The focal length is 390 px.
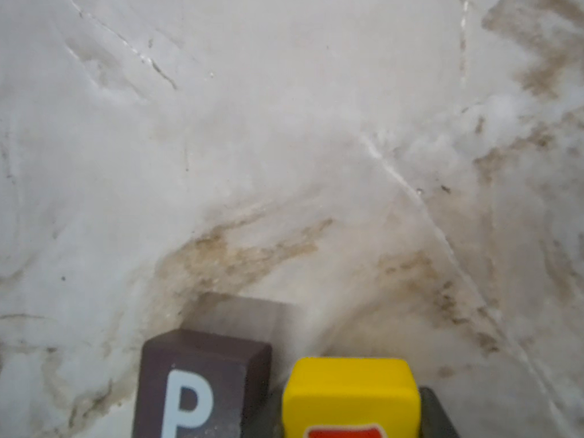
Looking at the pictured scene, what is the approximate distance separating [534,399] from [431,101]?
0.07 m

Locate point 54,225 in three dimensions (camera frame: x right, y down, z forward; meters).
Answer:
(-0.075, 0.001, 0.139)

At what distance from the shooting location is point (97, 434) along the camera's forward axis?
0.13 metres

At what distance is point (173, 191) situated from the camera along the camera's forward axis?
125 millimetres

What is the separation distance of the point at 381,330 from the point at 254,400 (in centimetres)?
3.6

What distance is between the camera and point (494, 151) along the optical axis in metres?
0.09

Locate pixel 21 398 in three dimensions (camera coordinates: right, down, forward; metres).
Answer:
(-0.083, 0.052, 0.140)

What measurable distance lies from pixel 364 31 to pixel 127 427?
5.04 inches

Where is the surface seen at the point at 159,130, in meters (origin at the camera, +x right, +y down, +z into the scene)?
(-0.040, -0.026, 0.127)

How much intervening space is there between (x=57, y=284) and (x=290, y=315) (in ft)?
0.26

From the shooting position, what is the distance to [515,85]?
9.1 cm

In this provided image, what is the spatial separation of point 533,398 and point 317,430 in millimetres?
53

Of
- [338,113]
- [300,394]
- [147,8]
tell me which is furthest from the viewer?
[147,8]

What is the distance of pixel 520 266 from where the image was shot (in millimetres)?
90

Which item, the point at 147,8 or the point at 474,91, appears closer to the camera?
the point at 474,91

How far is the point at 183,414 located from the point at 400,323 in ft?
0.19

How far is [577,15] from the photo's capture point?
86 millimetres

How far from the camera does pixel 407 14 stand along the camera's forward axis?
0.332ft

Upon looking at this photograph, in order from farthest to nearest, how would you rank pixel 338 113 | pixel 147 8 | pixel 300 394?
1. pixel 147 8
2. pixel 338 113
3. pixel 300 394

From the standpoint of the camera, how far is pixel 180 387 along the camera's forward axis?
10.4 cm

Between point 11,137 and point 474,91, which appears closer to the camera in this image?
point 474,91

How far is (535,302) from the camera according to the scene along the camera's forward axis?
0.290 feet
